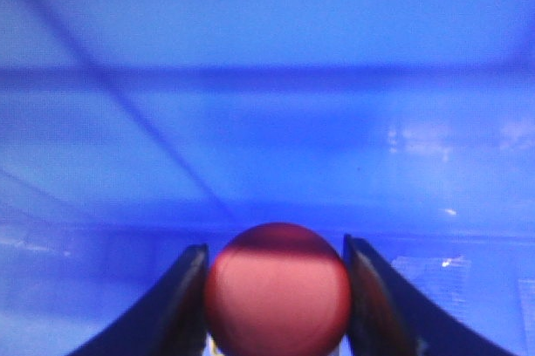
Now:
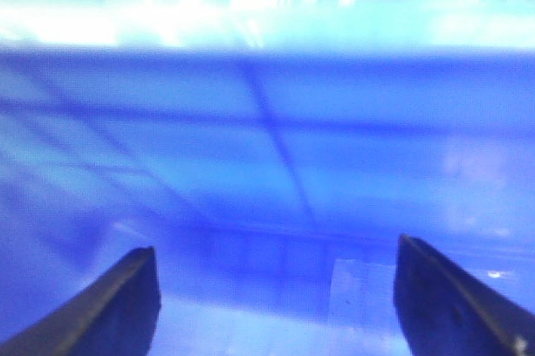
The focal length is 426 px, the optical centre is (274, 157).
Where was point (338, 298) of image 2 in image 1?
hidden
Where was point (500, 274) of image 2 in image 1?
[450, 261]
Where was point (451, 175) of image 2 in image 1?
[384, 146]
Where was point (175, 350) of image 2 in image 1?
out of view
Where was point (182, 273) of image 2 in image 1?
[79, 289]
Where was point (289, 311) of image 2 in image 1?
hidden
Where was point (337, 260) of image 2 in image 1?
hidden
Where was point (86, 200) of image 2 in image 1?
out of view
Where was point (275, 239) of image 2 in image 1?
[193, 238]
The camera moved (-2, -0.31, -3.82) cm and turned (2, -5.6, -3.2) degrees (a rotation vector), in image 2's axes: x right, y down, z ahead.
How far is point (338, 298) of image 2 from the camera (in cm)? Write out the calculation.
Match in image 1: hidden, so can't triangulate
Depth by eye ≈ 20.9 cm
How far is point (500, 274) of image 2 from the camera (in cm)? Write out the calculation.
Match in image 1: (450, 261)
Lens distortion: small
With the camera's turn undone = (450, 261) rotated by (-2, 5.6, 3.2) degrees = (496, 294)
Shift in y = 294 - 274 = 20 px
Pixels from centre = 294 - 157 = 137 px
Depth = (focal length × move down - pixels from centre × move ahead) / shift = (426 × (-0.31) - 137 × (-3.82)) / 20 = (-132.06 - (-523.34)) / 20 = 391.28 / 20 = 19.6 cm
